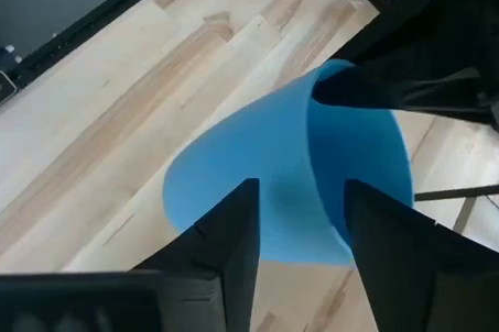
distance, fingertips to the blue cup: 0.6 in
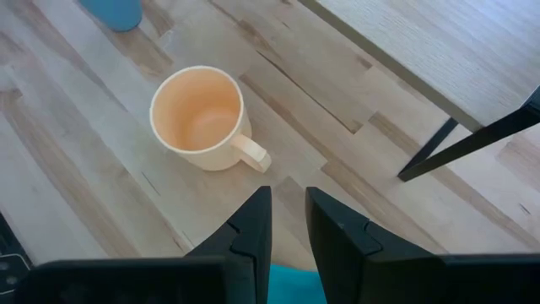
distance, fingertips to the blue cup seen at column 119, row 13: 14.8 in
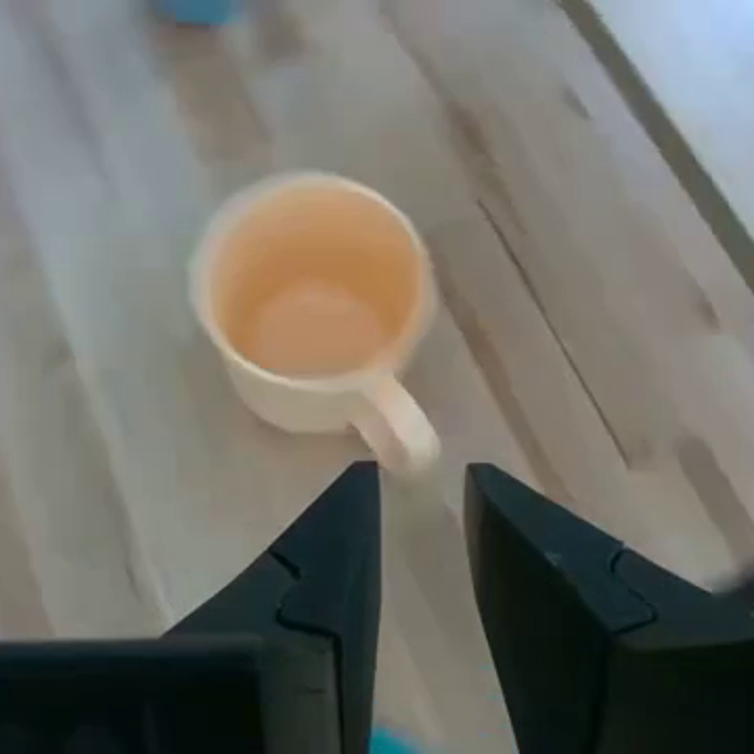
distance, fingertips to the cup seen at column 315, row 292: 9.3 in
